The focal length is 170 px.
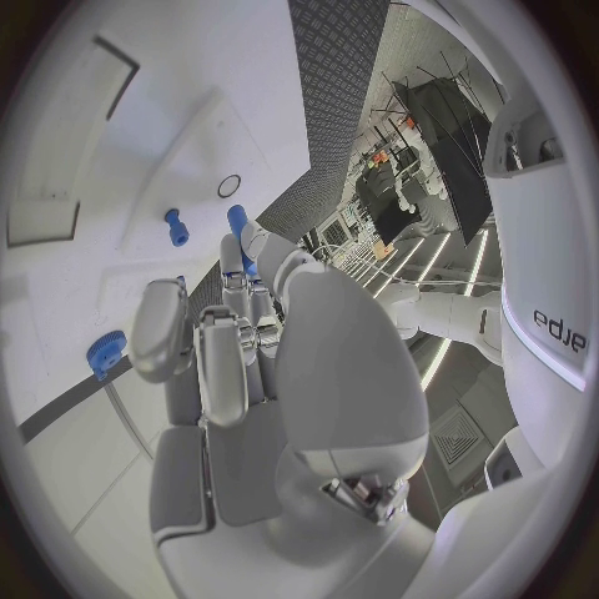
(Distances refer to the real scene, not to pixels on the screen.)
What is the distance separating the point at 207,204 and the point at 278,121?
0.080 meters

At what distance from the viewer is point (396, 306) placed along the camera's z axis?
380 millimetres

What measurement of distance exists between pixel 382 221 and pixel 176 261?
2929mm

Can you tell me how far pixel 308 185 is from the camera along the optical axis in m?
0.253

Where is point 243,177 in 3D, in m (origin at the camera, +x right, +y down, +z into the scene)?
(-0.044, -0.087, 0.131)

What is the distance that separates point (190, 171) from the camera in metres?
0.085

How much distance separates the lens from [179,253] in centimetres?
14.7

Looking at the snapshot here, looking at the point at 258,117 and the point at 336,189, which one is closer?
the point at 258,117

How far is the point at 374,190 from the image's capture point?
146.1 cm

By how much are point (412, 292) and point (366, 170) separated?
1.551m

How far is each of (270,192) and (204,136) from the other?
115 millimetres

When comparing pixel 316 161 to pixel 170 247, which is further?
pixel 316 161

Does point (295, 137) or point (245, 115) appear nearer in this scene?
point (245, 115)

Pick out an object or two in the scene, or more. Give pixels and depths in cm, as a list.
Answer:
- blue peg [176, 225]: 9.8 cm

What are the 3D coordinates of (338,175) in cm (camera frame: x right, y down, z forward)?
(9.1, -20.3, 30.1)

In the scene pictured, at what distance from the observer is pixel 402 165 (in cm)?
149.8

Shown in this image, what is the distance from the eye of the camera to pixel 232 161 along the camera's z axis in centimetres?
10.6

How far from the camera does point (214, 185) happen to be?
112 millimetres
